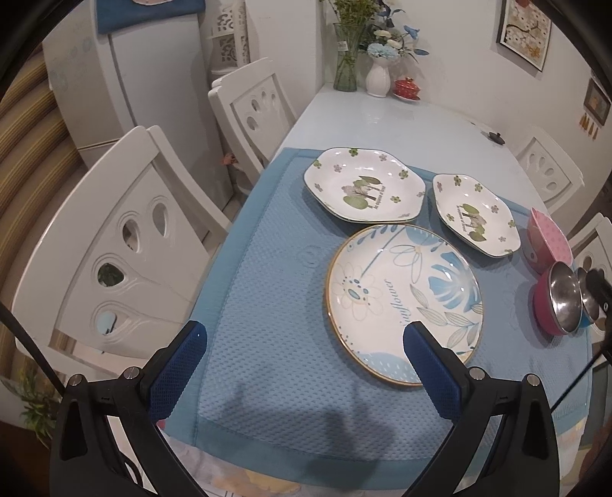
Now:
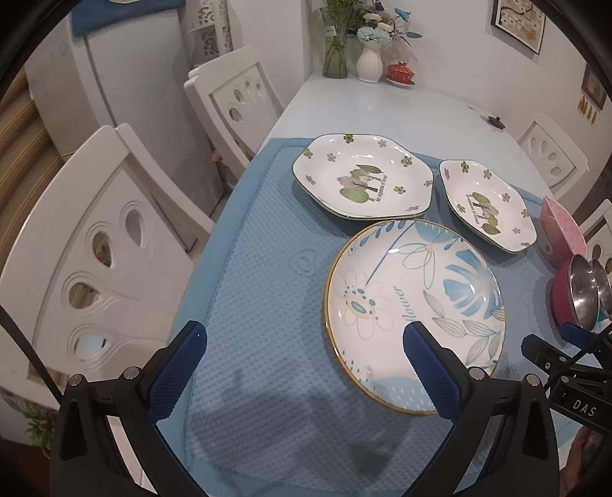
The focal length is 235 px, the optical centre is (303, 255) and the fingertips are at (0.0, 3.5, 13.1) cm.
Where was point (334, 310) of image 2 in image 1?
[334, 295]
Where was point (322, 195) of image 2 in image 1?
[328, 201]
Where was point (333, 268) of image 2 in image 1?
[334, 262]
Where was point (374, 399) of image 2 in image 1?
[365, 369]
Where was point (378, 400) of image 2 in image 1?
[368, 370]
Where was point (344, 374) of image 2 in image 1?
[340, 349]
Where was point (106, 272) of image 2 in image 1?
[133, 256]
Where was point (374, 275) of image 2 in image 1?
[368, 269]
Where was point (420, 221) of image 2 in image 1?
[410, 226]
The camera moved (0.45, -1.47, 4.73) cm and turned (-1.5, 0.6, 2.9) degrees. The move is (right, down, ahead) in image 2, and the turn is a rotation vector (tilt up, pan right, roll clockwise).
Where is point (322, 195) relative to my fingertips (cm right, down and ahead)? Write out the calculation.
Match in image 1: (328, 201)
Lens distortion: small
With the camera's turn undone = (328, 201) rotated by (1.5, -0.6, -2.9) degrees = (323, 193)
Shift in y = 193 - 195 = -2 px, too small to triangulate
Depth by eye: about 28.7 cm
Right of the camera: about 2.3 cm
Down from the camera: about -7.5 cm
From the fingertips = (right, down, depth) - fingertips = (2.3, -7.5, 28.7) - (0.0, 3.5, 13.1) = (2.3, -11.0, 15.6) cm
Between the fingers? no
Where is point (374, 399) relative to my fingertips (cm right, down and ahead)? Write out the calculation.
Match in image 1: (365, 369)
Lens distortion: too large to triangulate
Depth by eye: about 14.7 cm
Right of the camera: about 5.4 cm
Down from the camera: about 10.9 cm
From the fingertips = (right, down, depth) - fingertips = (5.4, 10.9, 14.7) - (0.0, 3.5, 13.1) = (5.4, 7.4, 1.6) cm
Between the fingers? no
